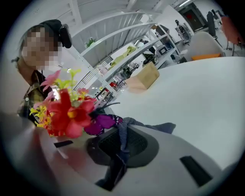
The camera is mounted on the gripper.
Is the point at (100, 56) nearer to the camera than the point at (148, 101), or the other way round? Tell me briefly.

Closer: the point at (148, 101)

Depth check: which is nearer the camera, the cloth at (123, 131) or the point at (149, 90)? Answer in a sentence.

It looks like the cloth at (123, 131) is nearer.

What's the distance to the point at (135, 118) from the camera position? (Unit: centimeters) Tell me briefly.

Depth: 17.9 cm.

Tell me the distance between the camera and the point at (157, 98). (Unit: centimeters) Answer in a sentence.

I'd estimate 17.2 cm.

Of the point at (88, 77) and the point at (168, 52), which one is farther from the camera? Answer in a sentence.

That's the point at (88, 77).

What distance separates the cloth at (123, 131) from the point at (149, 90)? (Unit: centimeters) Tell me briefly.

Close to 20.1 cm.

